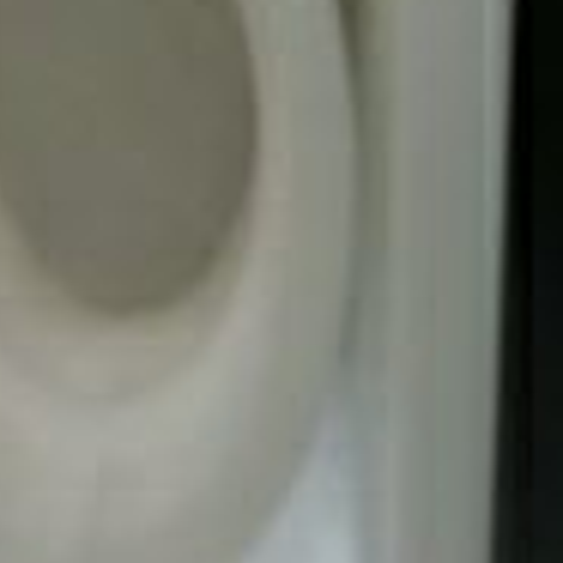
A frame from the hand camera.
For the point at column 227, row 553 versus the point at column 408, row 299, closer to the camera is the point at column 227, row 553.
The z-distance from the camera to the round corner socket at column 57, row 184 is 0.08 m.
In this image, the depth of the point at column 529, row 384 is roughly 0.08 m.
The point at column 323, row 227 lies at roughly 0.07 m from the camera.
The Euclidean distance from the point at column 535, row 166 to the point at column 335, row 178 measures 0.02 m.
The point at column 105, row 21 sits 0.08 m from the camera.
